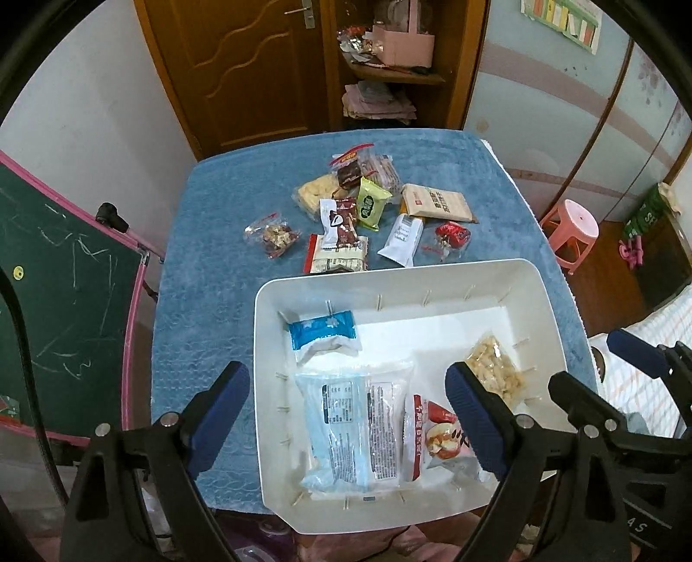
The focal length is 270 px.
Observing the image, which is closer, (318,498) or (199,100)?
(318,498)

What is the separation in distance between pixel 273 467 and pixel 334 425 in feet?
0.244

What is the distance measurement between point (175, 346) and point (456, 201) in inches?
18.84

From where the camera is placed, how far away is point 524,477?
46 mm

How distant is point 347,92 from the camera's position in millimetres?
974

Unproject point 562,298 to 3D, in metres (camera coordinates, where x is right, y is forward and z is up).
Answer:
(0.347, 0.319, -0.006)

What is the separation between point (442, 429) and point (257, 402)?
173 millimetres

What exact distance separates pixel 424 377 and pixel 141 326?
1.073 metres

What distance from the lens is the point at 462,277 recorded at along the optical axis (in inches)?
10.96

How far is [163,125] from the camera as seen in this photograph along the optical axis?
2.944ft

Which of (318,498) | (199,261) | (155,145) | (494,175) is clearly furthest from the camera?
(155,145)

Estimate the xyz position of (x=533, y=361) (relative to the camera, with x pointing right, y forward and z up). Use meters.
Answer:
(0.231, 0.258, -0.081)

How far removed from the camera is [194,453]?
62 mm

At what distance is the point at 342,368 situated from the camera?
11.60 inches

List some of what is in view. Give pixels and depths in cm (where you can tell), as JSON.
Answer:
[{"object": "white bin", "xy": [329, 283], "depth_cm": 26.8}, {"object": "pink stool", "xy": [571, 229]}, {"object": "pale blue pack", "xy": [335, 428], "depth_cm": 23.8}, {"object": "red apple-print bag", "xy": [426, 432], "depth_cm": 22.6}, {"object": "blue packet", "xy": [322, 331], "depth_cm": 29.5}]

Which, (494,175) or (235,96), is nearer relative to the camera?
(494,175)

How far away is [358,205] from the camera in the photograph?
36.8 centimetres

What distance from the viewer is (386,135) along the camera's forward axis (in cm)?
48.8
